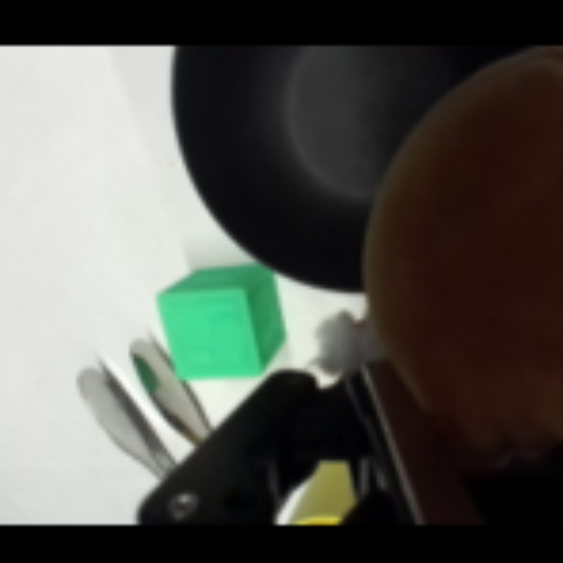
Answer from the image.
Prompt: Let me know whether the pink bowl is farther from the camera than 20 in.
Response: I don't see the pink bowl anywhere in the frame.

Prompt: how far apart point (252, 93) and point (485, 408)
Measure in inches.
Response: Approximately 8.7 in.

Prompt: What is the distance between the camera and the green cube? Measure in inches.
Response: Approximately 10.6 in.

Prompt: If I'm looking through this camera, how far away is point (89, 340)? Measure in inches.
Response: Approximately 14.3 in.

